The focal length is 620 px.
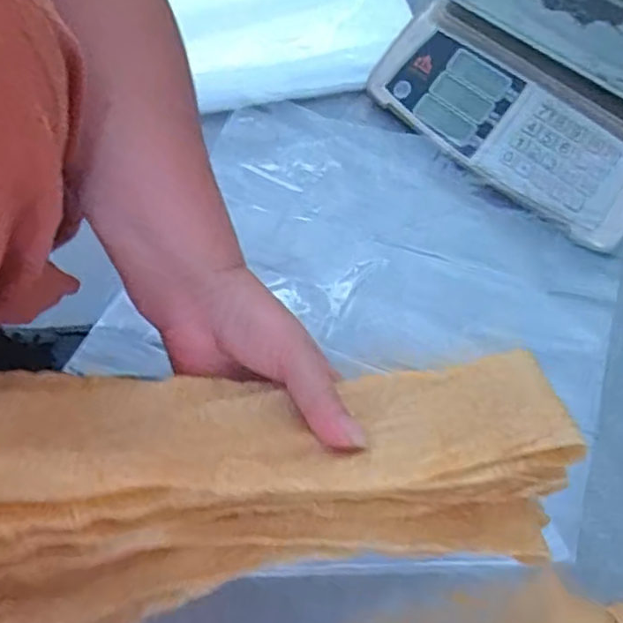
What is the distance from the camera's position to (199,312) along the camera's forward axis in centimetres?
33.7

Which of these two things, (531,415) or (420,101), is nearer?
(531,415)

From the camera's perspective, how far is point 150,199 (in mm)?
322

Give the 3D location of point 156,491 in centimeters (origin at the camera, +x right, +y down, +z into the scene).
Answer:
(-6.3, 7.6, 26.9)

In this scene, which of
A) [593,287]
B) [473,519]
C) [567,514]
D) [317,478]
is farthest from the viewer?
[593,287]

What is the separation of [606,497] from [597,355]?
0.133 m

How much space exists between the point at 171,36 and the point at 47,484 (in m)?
0.220

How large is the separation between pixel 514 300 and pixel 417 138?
222 mm

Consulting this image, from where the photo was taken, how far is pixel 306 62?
0.750 meters

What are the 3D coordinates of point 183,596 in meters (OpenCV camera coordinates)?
(-0.059, 0.134, 0.300)

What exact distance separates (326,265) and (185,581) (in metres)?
0.383

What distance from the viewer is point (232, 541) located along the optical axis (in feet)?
0.966

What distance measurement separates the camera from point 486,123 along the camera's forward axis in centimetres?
65.2

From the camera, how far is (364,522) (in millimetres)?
301

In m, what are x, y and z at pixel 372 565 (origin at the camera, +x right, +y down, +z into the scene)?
(0.049, 0.198, 0.479)

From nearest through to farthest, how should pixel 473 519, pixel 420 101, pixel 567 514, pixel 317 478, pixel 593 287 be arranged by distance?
pixel 317 478
pixel 473 519
pixel 567 514
pixel 593 287
pixel 420 101

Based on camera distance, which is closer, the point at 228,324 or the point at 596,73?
the point at 228,324

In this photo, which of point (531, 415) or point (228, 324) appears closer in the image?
point (531, 415)

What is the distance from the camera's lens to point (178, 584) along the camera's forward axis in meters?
0.296

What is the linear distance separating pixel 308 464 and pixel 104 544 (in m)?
0.098

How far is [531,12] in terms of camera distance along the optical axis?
25.33 inches

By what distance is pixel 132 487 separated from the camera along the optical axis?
0.267 metres

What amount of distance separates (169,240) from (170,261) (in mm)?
11
